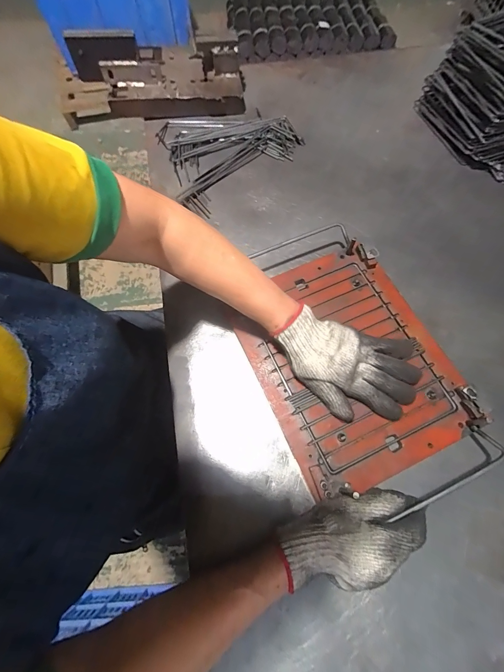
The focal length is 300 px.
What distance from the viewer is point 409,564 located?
337 mm

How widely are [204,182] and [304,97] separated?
346 millimetres

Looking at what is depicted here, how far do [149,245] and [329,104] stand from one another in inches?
23.95

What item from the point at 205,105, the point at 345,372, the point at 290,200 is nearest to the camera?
the point at 345,372

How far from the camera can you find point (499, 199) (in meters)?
0.529

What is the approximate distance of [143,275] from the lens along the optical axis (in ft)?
4.275

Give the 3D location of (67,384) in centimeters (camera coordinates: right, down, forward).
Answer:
(-13.4, 3.5, 21.8)

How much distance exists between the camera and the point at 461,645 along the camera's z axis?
12.00 inches

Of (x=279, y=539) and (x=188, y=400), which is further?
(x=188, y=400)

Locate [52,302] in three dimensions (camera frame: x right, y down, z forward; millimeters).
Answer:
(-155, -26, 234)

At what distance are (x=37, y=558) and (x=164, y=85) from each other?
0.763 meters

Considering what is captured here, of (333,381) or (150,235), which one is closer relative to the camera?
(150,235)

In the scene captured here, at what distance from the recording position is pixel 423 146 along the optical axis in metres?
0.574

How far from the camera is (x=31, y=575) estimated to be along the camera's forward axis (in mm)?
183

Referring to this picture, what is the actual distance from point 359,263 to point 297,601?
0.437 metres

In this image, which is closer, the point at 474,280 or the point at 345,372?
the point at 345,372

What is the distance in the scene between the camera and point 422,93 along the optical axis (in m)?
0.617

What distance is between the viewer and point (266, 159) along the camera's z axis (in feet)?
1.892

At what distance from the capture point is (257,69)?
68.9cm

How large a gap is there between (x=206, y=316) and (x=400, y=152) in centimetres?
48.6

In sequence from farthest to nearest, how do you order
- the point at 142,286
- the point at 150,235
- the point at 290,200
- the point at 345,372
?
1. the point at 142,286
2. the point at 290,200
3. the point at 345,372
4. the point at 150,235

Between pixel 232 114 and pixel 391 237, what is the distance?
16.43 inches

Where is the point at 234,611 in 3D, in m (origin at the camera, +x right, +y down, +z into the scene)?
(-0.015, 0.235, 0.259)
